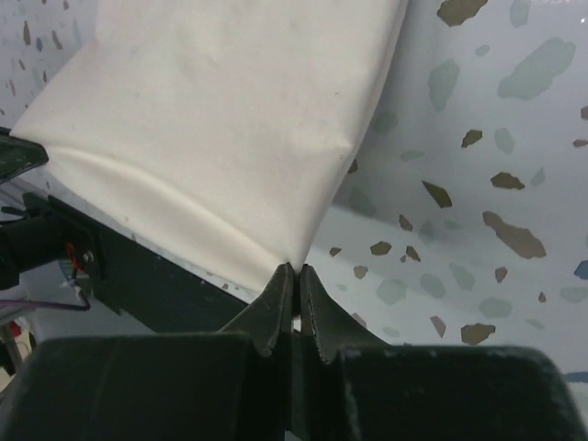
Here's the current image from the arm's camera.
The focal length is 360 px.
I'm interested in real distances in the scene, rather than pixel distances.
est. distance point [535, 139] to point [216, 133]: 15.5 centimetres
point [401, 256] depth: 20.5 centimetres
measured depth of point [216, 133]: 20.1 centimetres
Distance (point [415, 58], point [401, 256]): 10.3 centimetres
true distance point [97, 303] to point [161, 168]: 39.3 centimetres
